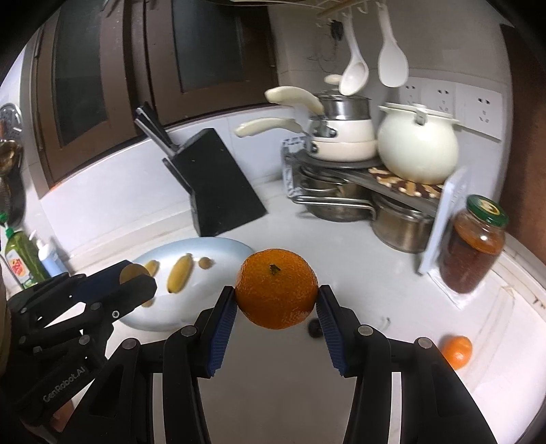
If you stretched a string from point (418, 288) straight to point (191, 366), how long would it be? 342 mm
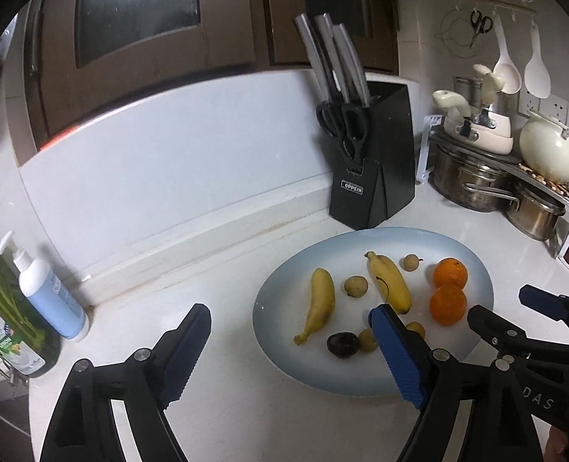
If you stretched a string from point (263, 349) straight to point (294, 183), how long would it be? 276 mm
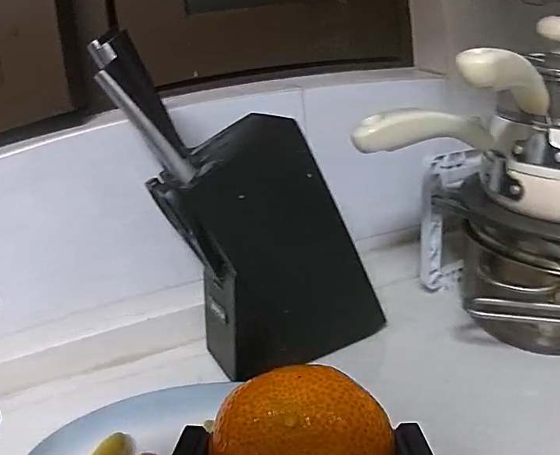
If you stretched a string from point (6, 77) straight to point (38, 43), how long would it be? 45 mm
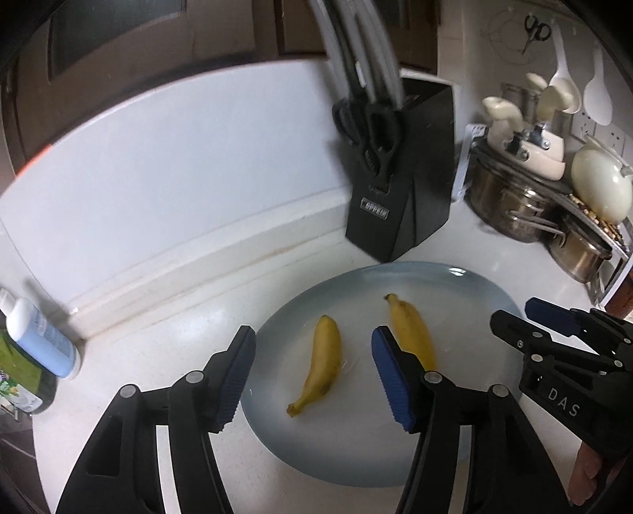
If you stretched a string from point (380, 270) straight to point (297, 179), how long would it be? 156 mm
